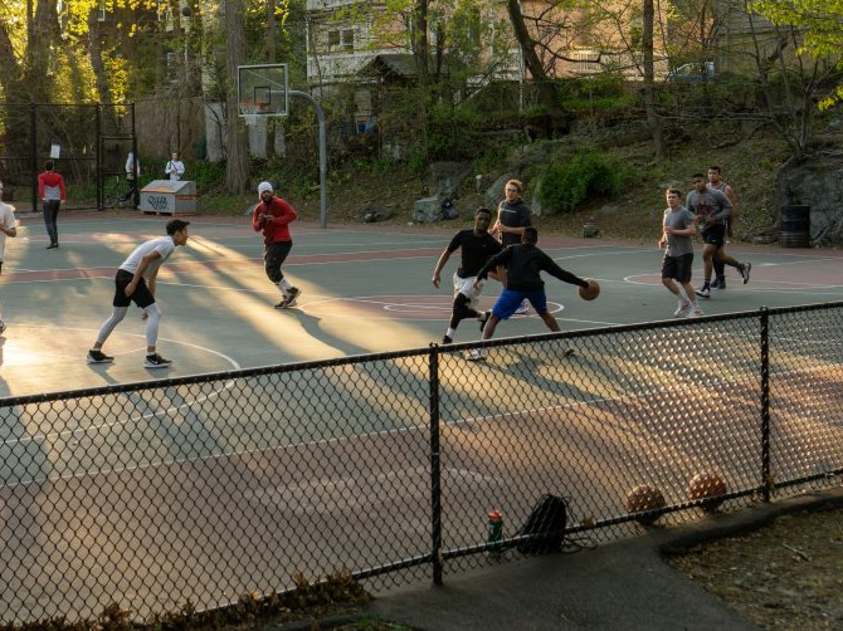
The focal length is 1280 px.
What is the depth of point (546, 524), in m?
6.82
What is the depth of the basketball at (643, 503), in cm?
737.5
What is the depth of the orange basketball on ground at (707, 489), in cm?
764.5
